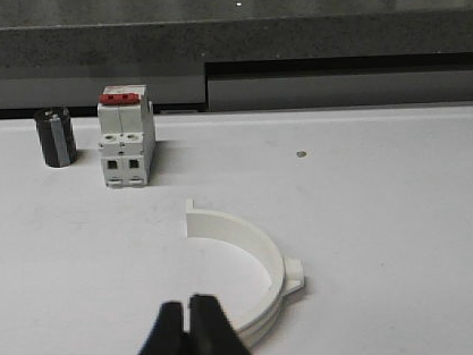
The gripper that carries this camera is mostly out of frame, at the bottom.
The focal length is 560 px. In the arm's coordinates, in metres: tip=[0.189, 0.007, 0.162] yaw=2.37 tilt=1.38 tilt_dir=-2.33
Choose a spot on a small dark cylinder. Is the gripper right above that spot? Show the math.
Small dark cylinder: at (55, 129)
Going straight down, the gripper lands: below the picture
Offset right in the picture ≈ -0.122 m
Offset up in the picture ≈ 0.349 m
Picture right, in the arm's axes = (cos(yaw), sin(yaw)) = (cos(2.37), sin(2.37)) = (-0.717, 0.697)
Picture up, in the arm's axes = (-sin(yaw), cos(yaw)) = (-0.697, -0.717)
Move = offset right × picture right + offset up × picture up = -0.122 × (-0.717, 0.697) + 0.349 × (-0.697, -0.717) = (-0.156, -0.335) m
Target = tip + move = (0.189, 0.007) + (-0.156, -0.335) = (0.033, -0.328) m
Distance to move = √((-0.156)² + (-0.335)²) = 0.370 m
Lined up (within 0.02 m)? 0.370 ≥ 0.02, so no
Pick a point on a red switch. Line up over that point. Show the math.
Red switch: at (108, 98)
Going straight down, the gripper lands: below the picture
Offset right in the picture ≈ -0.070 m
Offset up in the picture ≈ 0.330 m
Picture right, in the arm's axes = (cos(yaw), sin(yaw)) = (cos(2.37), sin(2.37)) = (-0.717, 0.697)
Picture up, in the arm's axes = (-sin(yaw), cos(yaw)) = (-0.697, -0.717)
Move = offset right × picture right + offset up × picture up = -0.070 × (-0.717, 0.697) + 0.330 × (-0.697, -0.717) = (-0.180, -0.285) m
Target = tip + move = (0.189, 0.007) + (-0.180, -0.285) = (0.009, -0.278) m
Distance to move = √((-0.180)² + (-0.285)²) = 0.337 m
Lined up already (within 0.02 m)? 0.337 ≥ 0.02, so no
